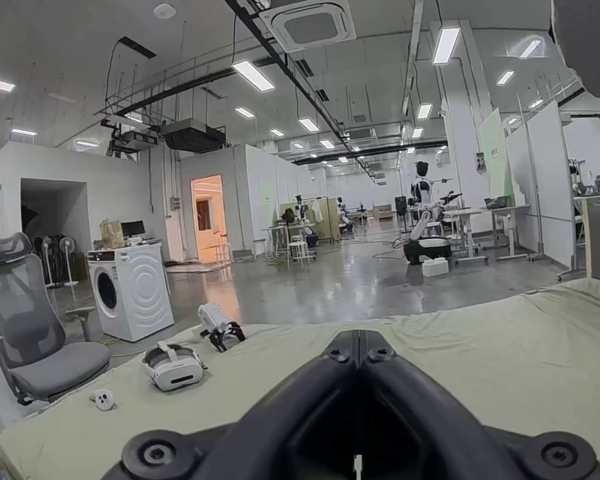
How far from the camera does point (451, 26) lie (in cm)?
301.6

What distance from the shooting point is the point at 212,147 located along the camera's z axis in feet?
24.500

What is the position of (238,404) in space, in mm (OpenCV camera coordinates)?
(-186, 453, 730)

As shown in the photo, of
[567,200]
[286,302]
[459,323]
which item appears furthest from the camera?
[286,302]

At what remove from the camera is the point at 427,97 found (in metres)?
6.244

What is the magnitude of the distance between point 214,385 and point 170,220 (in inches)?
291.02

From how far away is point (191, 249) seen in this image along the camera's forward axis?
7.664m

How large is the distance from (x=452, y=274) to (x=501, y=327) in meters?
2.742

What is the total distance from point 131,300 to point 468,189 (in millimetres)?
5866

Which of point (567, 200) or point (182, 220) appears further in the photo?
point (182, 220)

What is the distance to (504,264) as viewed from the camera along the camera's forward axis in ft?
10.166

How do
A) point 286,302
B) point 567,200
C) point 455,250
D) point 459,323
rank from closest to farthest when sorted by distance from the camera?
point 459,323, point 567,200, point 286,302, point 455,250

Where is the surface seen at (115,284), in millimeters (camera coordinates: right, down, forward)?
(-1672, 429, 2334)

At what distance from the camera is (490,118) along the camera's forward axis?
3479mm

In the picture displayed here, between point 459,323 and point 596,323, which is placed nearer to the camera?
point 596,323

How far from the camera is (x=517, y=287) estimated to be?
7.465ft

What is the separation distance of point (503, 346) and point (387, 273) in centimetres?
344.9

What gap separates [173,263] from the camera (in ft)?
24.094

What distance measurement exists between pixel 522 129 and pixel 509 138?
0.519 meters

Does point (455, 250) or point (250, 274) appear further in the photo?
point (250, 274)

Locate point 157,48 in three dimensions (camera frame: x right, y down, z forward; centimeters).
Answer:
(-353.9, -420.8, 537.0)

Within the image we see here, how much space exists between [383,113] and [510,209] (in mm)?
5249

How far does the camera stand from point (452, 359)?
0.750 meters
